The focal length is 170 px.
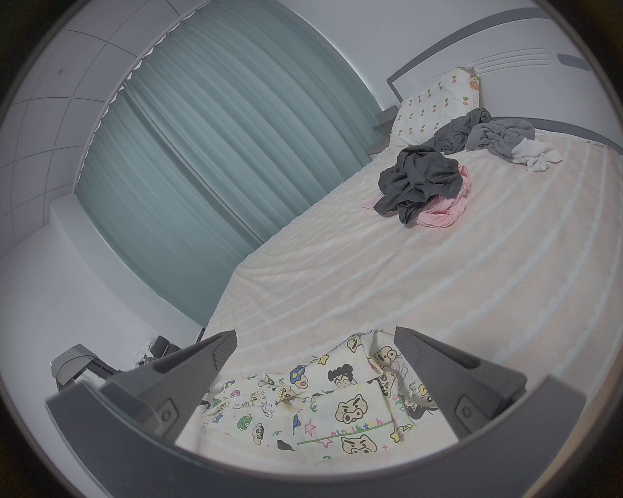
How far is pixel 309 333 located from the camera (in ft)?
1.260

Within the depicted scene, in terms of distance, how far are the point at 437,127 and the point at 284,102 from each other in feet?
3.860

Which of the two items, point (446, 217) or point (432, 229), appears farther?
point (432, 229)

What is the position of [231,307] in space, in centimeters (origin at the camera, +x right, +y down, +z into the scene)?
(-43.8, 32.2, 85.0)

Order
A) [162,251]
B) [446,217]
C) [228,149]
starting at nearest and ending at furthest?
[446,217], [228,149], [162,251]

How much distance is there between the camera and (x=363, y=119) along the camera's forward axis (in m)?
1.282

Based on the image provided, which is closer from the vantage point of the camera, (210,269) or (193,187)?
(193,187)

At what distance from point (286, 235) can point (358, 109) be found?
4.394 feet

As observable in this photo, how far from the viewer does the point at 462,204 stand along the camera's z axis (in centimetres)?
30.9

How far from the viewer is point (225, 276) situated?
1767 millimetres

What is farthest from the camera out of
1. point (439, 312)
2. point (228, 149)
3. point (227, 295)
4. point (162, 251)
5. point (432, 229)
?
point (162, 251)

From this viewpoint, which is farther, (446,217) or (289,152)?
(289,152)

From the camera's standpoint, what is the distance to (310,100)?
1127 millimetres

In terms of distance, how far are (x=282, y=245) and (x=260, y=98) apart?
1.257m

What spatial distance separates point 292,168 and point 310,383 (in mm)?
1476

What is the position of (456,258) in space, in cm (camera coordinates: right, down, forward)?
(28.2, 1.7, 26.1)

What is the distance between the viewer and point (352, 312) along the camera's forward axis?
0.350m

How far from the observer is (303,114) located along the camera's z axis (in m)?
1.173

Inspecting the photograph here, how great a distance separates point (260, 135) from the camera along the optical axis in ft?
3.959

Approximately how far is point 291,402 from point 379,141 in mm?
1887

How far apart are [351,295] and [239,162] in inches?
56.24

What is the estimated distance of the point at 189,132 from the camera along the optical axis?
107.8 cm

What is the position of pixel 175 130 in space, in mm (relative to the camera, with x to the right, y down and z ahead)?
(-1208, -1062, 1038)
